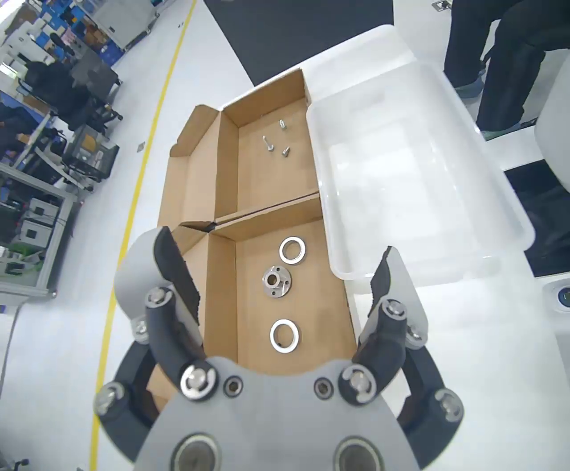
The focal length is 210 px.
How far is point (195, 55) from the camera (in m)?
2.620
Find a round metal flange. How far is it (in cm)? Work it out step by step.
Pixel: (276, 278)
Edges: (262, 281), (291, 281)
Span in pixels = 291 − 262 = 29 px
True span ≈ 5.0 cm
Depth = focal length × true span ÷ span in pixels = 210 × 5.0 ÷ 29 = 36.2 cm
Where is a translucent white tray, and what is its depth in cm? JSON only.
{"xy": [406, 175], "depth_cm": 34.5}
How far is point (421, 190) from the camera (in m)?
0.328
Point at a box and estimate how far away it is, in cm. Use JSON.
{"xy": [222, 174], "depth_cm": 46.9}
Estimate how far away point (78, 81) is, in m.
2.681
